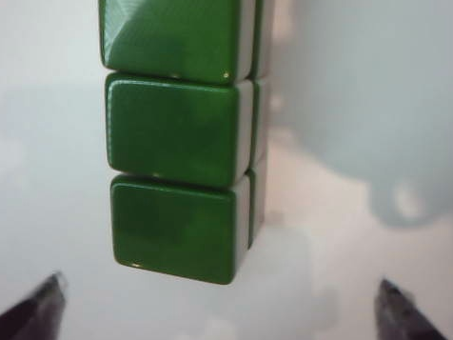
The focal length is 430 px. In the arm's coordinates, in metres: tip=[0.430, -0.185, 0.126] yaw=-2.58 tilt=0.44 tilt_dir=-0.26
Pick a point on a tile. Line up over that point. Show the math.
Tile: at (177, 22)
Going straight down, the gripper lands at: (299, 181)
Offset right in the image ≈ -0.028 m
Offset up in the image ≈ 0.059 m
Image right, in the arm's axes = (cos(yaw), sin(yaw)) = (cos(-2.58), sin(-2.58)) = (-0.846, -0.533)
Image up, in the arm's axes = (-sin(yaw), cos(yaw)) = (0.533, -0.846)
Move = offset right · image right + offset up · image up = -0.028 · (-0.846, -0.533) + 0.059 · (0.533, -0.846) = (0.055, -0.035) m
Goal = tip + move = (0.430, -0.185) + (0.055, -0.035) = (0.485, -0.220) m
Length of the move = √(0.055² + (-0.035)²) = 0.065 m
Already lined up (within 0.02 m)? 0.065 ≥ 0.02, so no
